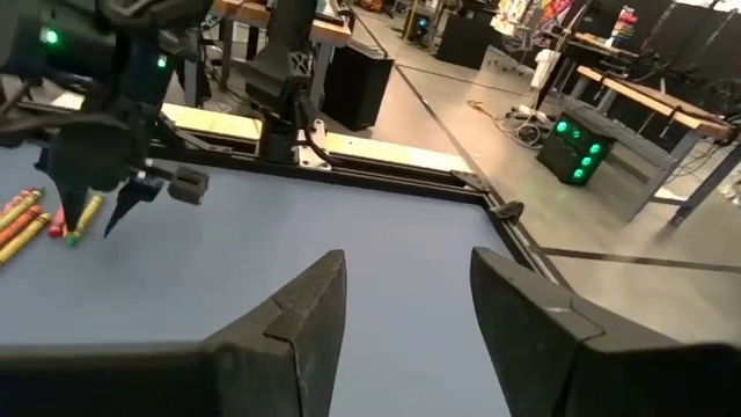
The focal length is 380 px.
**Question:** find the forward offset of the red crayon near (58,226) from the fingertips along the tool axis
(a) 0.42 m
(b) 0.25 m
**Answer:** (b) 0.25 m

**Question:** left or right for the red crayon near (58,226)
(a) left
(b) right
**Answer:** (a) left

